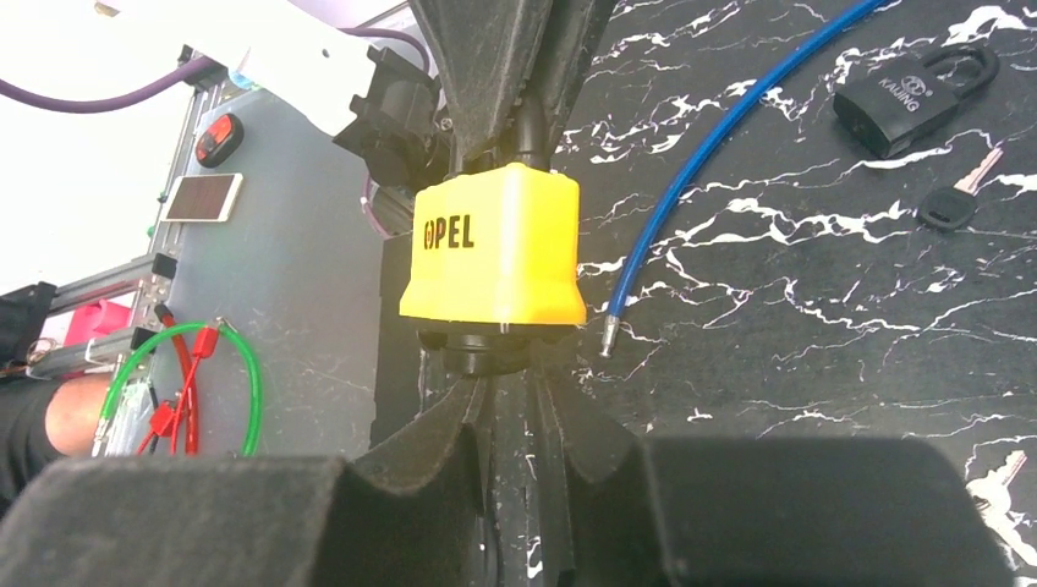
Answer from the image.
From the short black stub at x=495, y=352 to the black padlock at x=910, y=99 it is 36.8 cm.
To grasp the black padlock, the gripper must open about 5.3 cm.
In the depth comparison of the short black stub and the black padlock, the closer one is the short black stub.
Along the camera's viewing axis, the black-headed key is 32.7 cm out.
